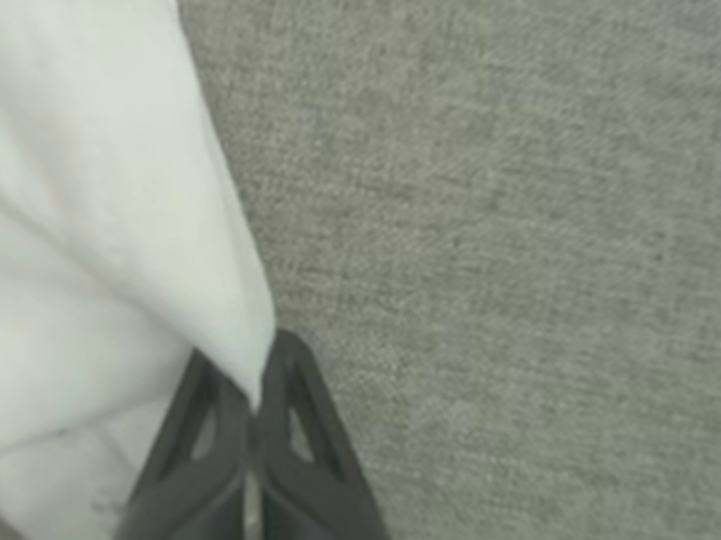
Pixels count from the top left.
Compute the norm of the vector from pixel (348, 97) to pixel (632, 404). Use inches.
2.0

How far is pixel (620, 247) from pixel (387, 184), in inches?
1.2

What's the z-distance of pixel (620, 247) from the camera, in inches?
4.3

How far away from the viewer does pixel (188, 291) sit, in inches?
3.6

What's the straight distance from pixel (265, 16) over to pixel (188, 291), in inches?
1.4

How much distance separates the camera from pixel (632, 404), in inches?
4.3

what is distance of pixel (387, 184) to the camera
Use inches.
4.1

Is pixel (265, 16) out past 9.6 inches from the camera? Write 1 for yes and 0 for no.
0

